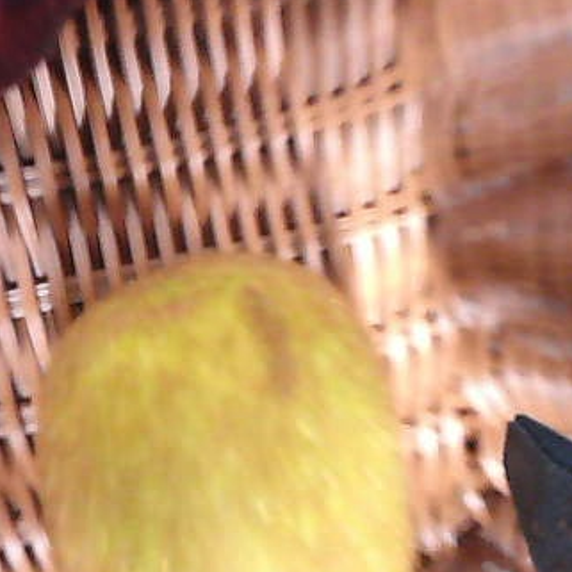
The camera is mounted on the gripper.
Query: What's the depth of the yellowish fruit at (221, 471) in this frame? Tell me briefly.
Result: The camera is 11.0 centimetres from the yellowish fruit at (221, 471).
